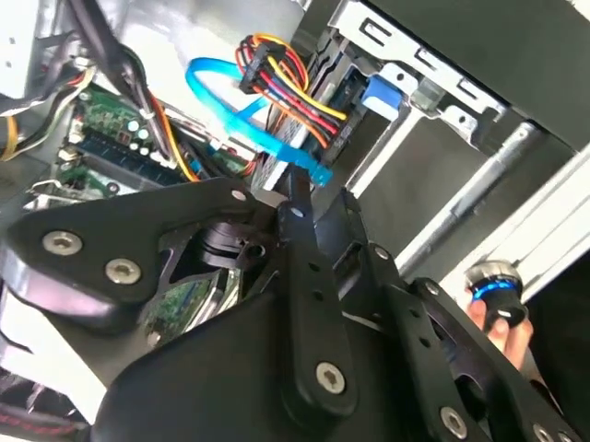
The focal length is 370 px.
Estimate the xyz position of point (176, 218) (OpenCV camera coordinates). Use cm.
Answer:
(-2.8, 0.0, 8.8)

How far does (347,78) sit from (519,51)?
6.9 cm

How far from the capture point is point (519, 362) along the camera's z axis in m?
0.437

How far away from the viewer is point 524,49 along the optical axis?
0.437 ft

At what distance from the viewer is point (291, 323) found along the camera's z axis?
71 mm

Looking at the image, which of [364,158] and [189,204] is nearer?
[189,204]

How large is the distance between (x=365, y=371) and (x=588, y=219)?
16.98 inches

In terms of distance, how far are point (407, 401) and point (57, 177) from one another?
357mm

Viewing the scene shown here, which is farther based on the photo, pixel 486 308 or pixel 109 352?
pixel 486 308

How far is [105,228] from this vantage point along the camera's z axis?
75 mm

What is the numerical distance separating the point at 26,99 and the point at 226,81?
0.465ft

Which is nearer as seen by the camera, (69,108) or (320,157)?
(320,157)

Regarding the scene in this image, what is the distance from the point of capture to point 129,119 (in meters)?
0.302

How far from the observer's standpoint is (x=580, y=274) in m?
0.541

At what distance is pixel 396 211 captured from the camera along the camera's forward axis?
0.263 m

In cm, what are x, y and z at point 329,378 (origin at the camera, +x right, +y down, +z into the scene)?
(0.6, 2.8, 6.3)

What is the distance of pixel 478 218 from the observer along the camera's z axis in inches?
6.80
